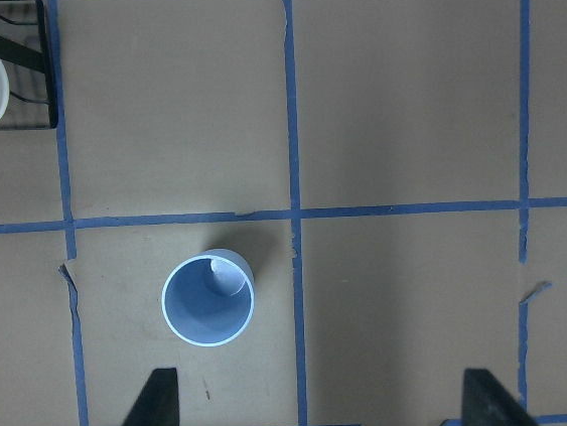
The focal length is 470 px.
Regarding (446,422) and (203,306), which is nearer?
(203,306)

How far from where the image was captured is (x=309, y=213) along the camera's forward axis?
488mm

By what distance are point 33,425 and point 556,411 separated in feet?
1.871

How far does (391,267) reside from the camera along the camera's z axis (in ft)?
1.620

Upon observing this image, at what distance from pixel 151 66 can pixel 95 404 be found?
36.4cm

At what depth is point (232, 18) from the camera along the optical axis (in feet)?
1.541

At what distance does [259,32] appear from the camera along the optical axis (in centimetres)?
47.1

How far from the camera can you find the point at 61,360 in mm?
500

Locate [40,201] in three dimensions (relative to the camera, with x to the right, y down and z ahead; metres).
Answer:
(-0.252, -0.012, 0.484)

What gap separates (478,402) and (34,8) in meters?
0.512

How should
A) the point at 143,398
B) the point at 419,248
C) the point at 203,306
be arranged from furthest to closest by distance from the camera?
the point at 419,248
the point at 203,306
the point at 143,398

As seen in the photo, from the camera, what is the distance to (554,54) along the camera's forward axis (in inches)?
18.72

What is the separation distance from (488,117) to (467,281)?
172 millimetres

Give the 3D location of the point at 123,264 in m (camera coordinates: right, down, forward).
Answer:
(-0.169, 0.054, 0.492)

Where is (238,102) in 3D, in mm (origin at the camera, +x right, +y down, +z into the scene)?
(-46, -113, 477)

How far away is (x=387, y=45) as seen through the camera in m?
0.473

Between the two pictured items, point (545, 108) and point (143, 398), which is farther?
point (545, 108)

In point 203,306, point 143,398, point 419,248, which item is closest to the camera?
point 143,398

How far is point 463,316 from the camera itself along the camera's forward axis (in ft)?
1.637

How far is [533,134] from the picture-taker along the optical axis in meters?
0.482

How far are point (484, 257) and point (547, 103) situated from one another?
17.0cm

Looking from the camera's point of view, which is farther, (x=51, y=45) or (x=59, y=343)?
(x=59, y=343)

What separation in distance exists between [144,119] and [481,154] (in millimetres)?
349
